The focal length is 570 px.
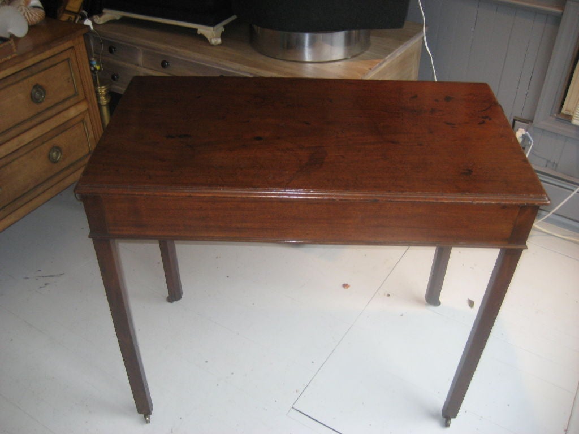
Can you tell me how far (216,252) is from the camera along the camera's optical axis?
5.44 feet

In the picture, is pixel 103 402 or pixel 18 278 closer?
pixel 103 402

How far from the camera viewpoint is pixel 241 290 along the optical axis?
1527 mm

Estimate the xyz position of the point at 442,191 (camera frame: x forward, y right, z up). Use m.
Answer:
(0.86, 0.23, 0.04)

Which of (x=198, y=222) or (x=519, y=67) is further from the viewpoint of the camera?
(x=519, y=67)

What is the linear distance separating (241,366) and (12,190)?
0.77 m

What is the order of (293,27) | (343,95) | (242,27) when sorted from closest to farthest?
(343,95) → (293,27) → (242,27)

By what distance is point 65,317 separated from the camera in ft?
4.74

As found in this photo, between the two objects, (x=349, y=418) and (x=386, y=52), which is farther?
(x=386, y=52)

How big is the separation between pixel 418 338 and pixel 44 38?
123cm

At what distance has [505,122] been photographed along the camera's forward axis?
3.43ft

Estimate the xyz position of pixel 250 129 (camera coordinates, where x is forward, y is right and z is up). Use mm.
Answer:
(1016, -69, 156)

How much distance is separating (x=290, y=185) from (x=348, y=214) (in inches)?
4.1

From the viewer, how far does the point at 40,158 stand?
1.57 m

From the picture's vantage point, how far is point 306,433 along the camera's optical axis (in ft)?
3.88

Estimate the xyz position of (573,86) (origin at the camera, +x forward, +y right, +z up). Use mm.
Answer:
(1567, 783, 361)

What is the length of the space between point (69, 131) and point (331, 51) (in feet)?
2.57

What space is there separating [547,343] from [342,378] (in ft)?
1.72

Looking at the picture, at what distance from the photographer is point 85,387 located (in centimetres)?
128

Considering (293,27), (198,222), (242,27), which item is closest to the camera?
(198,222)

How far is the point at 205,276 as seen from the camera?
158 centimetres

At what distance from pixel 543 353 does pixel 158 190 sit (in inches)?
40.4

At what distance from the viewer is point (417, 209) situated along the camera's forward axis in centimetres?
88
